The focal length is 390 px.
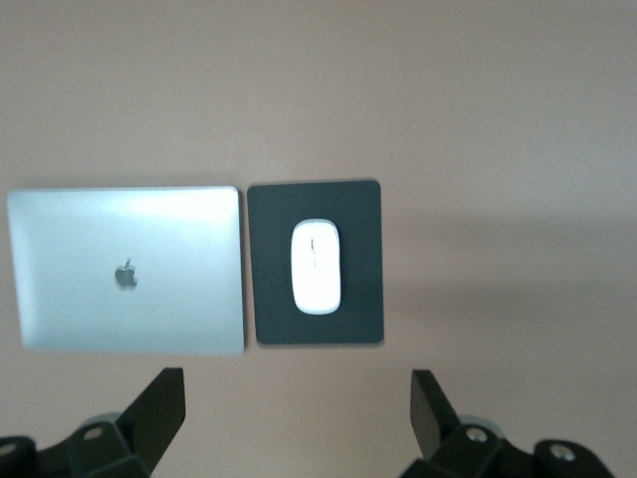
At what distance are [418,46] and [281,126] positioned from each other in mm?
184

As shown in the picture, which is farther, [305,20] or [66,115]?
[66,115]

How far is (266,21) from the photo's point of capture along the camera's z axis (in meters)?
0.448

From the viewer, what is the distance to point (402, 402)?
19.32 inches

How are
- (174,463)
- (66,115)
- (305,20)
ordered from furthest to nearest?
(174,463), (66,115), (305,20)

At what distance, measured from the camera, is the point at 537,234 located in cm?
45.8

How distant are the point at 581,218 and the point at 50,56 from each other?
670 millimetres

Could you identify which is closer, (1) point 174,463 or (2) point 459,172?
(2) point 459,172

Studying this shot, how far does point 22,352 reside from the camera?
51.3cm

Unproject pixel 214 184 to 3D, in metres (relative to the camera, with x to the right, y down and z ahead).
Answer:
(-0.132, -0.072, 0.474)

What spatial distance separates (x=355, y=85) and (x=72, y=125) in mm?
353

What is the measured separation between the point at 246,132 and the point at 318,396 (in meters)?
0.344

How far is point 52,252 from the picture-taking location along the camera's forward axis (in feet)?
1.614

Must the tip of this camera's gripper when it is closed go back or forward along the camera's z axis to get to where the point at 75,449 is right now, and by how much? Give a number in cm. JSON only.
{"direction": "back", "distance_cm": 6.6}

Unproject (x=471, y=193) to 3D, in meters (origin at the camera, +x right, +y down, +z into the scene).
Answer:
(0.178, -0.059, 0.457)

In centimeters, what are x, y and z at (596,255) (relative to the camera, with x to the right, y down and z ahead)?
(32.9, 1.4, 45.7)

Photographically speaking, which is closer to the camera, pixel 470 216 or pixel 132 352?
pixel 470 216

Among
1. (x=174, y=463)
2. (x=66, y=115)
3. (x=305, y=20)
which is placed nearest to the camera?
(x=305, y=20)

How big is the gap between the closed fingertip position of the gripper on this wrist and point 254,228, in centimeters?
33.1

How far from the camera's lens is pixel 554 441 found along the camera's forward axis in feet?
0.330

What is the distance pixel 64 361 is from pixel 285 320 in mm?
306

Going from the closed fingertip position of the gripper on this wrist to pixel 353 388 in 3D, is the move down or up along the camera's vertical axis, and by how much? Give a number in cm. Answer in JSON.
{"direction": "down", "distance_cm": 12.4}

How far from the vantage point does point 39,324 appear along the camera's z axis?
506 millimetres

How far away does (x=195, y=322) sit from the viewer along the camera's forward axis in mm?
489

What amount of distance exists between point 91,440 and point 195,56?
46.0cm

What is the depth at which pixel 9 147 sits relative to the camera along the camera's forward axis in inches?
19.02

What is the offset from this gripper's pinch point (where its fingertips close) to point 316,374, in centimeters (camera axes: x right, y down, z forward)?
(0.3, 10.6, 32.9)
